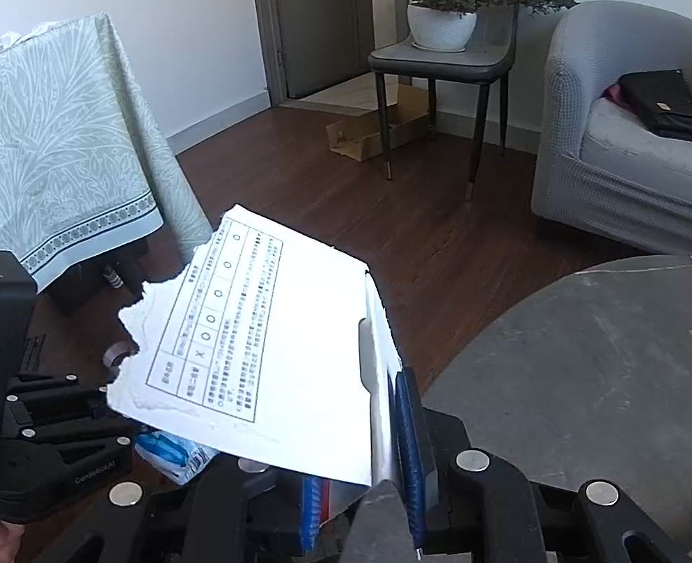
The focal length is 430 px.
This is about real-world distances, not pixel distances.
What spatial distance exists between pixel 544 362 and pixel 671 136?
3.268 ft

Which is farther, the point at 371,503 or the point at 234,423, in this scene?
the point at 371,503

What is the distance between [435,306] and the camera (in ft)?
3.176

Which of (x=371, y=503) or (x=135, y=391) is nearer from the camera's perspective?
(x=135, y=391)

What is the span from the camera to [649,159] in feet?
2.430

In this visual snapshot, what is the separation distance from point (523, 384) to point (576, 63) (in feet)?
2.724

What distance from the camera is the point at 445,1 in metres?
0.977

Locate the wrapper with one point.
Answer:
[176, 454]

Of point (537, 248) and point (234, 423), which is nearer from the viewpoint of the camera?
point (234, 423)

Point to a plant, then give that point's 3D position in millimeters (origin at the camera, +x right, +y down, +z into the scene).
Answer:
(447, 29), at (302, -758, 1102)

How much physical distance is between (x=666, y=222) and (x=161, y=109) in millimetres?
1977

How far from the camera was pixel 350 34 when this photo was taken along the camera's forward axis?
92.30 inches

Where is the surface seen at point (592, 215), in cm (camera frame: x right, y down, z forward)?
(60.0, -15.8, 91.2)

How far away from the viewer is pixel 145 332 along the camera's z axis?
3.25 inches

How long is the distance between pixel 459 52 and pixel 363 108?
924 millimetres

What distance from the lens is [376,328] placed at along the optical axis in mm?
117

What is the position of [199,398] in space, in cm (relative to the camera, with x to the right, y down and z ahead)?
(-2.9, 2.3, 7.9)

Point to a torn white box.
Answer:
[266,336]

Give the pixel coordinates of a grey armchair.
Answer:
(663, 134)

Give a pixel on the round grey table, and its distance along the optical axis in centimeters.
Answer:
[677, 371], 19.2 centimeters

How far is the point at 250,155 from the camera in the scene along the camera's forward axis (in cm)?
173.1

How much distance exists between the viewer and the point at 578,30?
0.798 m
